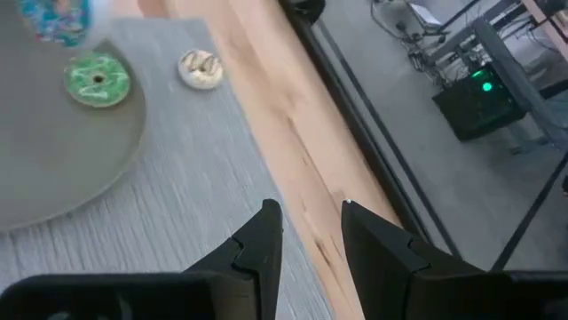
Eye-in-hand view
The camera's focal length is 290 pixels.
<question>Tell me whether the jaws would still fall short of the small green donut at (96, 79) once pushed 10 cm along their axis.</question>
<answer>Yes.</answer>
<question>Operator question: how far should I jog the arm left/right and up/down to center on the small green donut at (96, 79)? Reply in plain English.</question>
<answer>17.6 cm to the left and 3.5 cm up should do it.</answer>
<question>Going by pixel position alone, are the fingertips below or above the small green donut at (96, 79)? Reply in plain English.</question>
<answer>The fingertips appear below the small green donut at (96, 79) in the photo.</answer>
